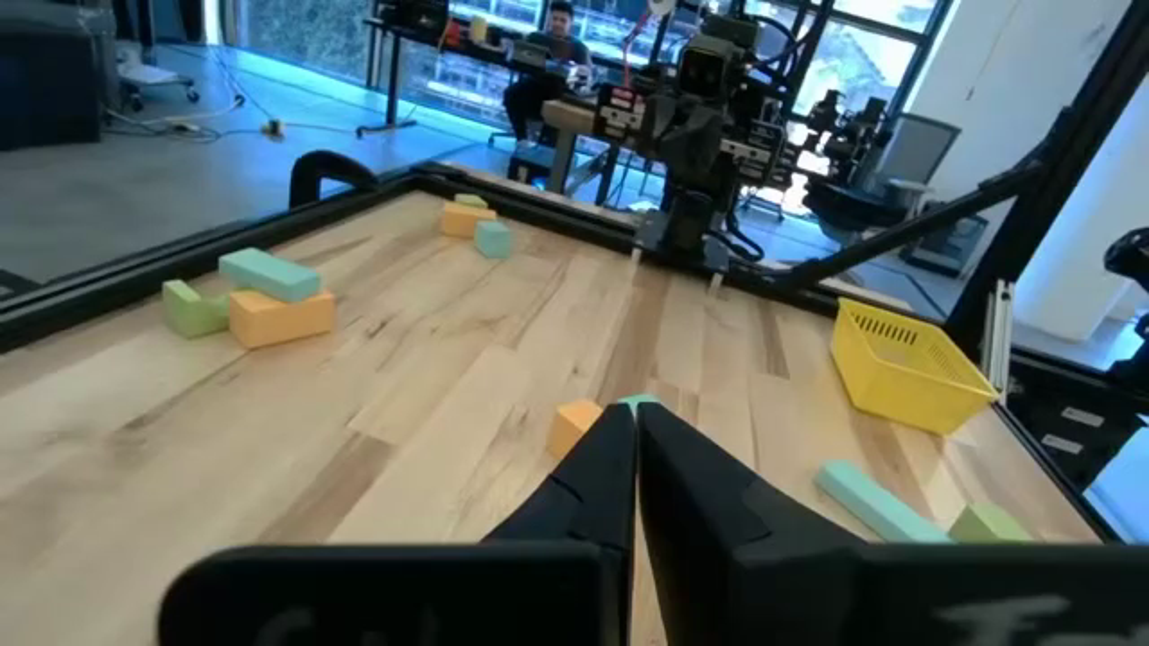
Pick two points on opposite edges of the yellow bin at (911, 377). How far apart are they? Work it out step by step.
True size: about 15.5 cm
Edges: (831, 347), (996, 398)
Size in the image = sqrt((996 - 831)^2 + (398 - 347)^2) = 173 px
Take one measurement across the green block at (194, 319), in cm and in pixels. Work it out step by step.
True size: about 3.1 cm
Edges: (194, 291), (194, 336)
Size in the image = 336 - 291 = 45 px
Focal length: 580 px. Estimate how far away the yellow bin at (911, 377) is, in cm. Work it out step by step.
Depth = focal length * true size / size in the image = 580 * 15.5 / 173 = 52.0 cm
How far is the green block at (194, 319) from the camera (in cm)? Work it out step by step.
Depth = focal length * true size / size in the image = 580 * 3.1 / 45 = 40.0 cm
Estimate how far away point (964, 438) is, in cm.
53.4
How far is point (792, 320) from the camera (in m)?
0.70
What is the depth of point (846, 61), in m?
3.85
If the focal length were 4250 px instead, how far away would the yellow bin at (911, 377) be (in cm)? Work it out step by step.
Depth = focal length * true size / size in the image = 4250 * 15.5 / 173 = 380.8 cm
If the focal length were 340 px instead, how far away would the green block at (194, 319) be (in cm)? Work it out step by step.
Depth = focal length * true size / size in the image = 340 * 3.1 / 45 = 23.4 cm
